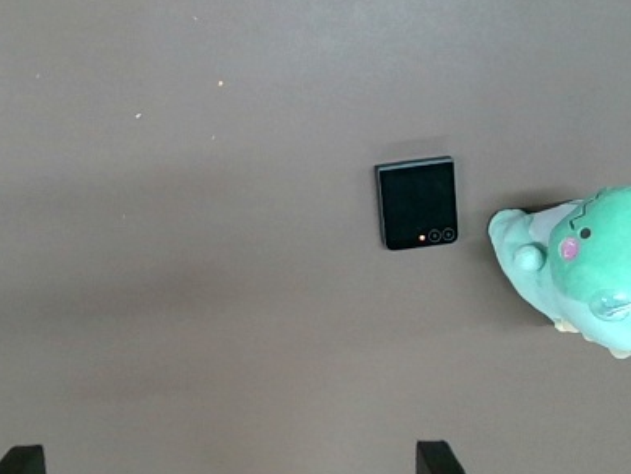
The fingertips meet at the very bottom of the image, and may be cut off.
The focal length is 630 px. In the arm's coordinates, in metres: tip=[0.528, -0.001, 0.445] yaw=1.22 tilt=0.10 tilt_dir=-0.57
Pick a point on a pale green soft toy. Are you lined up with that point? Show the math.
Pale green soft toy: pixel (605, 263)
Spot straight below the gripper: (266, 191)
Gap right in the picture ≈ 0.245 m
Gap up in the picture ≈ -0.031 m
Picture right, in the arm's axes = (cos(yaw), sin(yaw)) = (cos(1.22), sin(1.22)) = (0.344, 0.939)
Picture up, in the arm's axes = (-sin(yaw), cos(yaw)) = (-0.939, 0.344)
Move = gap right × picture right + gap up × picture up = 0.245 × (0.344, 0.939) + (-0.031) × (-0.939, 0.344) = (0.113, 0.219) m
Goal = tip + move = (0.528, -0.001) + (0.113, 0.219) = (0.641, 0.218) m
Length of the move = √(0.113² + 0.219²) = 0.246 m
Lined up (within 0.02 m)? 0.246 ≥ 0.02, so no
